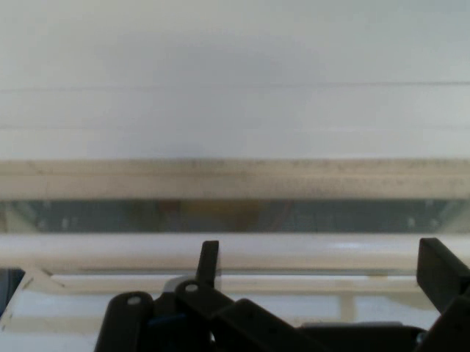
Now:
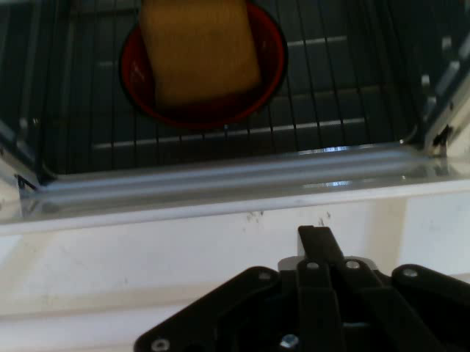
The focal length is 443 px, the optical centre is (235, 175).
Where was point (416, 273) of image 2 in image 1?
on the gripper
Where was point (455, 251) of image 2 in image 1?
out of view
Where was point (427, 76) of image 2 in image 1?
[412, 217]
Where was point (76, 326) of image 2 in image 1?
out of view
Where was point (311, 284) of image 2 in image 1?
on the gripper
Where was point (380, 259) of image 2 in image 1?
out of view
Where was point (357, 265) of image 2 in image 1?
on the gripper
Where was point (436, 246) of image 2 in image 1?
out of view
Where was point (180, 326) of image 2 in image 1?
on the gripper
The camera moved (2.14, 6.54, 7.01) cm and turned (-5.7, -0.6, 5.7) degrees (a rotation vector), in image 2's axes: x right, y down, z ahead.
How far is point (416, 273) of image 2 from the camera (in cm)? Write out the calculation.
Match in image 1: it moves with the camera, so can't triangulate
Depth by eye ≈ 13.3 cm
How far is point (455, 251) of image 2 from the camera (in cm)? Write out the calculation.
Match in image 1: out of view, so can't triangulate
Depth by eye ≈ 44.0 cm
